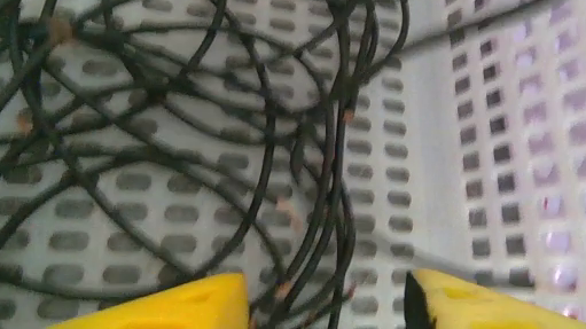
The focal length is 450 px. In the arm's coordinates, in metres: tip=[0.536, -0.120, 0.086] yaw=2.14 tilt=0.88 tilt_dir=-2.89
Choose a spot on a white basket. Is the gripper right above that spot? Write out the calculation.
White basket: at (523, 145)
Spot straight below the gripper: (265, 298)
Error right in the picture: about 0.076 m
Error up in the picture: about 0.046 m
Picture right, in the arm's axes = (cos(yaw), sin(yaw)) = (cos(2.14), sin(2.14)) = (-0.539, 0.842)
Picture up, in the arm's axes = (-sin(yaw), cos(yaw)) = (-0.842, -0.539)
Move = error right * picture right + error up * picture up = 0.076 * (-0.539, 0.842) + 0.046 * (-0.842, -0.539) = (-0.080, 0.039) m
New position = tip + move = (0.536, -0.120) + (-0.080, 0.039) = (0.456, -0.081) m
Distance to move = sqrt((-0.080)^2 + 0.039^2) = 0.089 m
Lined up (within 0.02 m)? 0.089 >= 0.02, so no
